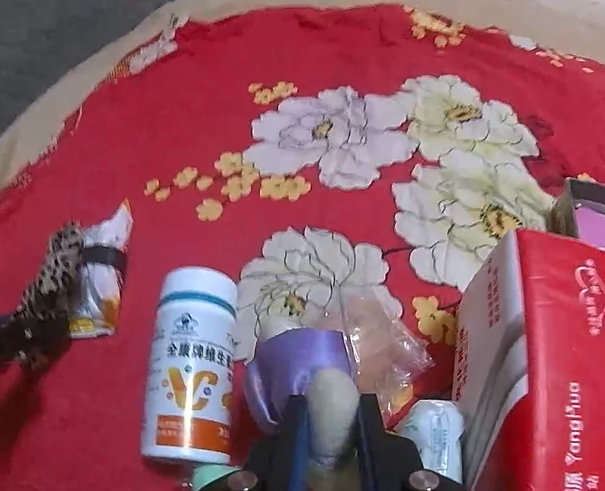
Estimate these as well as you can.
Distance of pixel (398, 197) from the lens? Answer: 289 mm
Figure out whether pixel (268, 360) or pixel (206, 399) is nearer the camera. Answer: pixel (268, 360)
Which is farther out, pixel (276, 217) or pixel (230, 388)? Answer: pixel (276, 217)
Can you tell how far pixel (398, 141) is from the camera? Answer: 338 mm
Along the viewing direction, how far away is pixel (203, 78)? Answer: 466 mm
